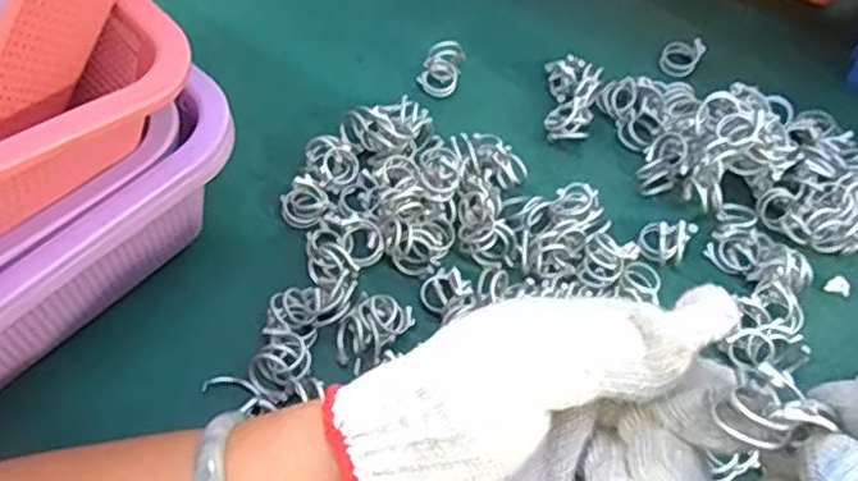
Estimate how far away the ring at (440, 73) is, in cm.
47.5
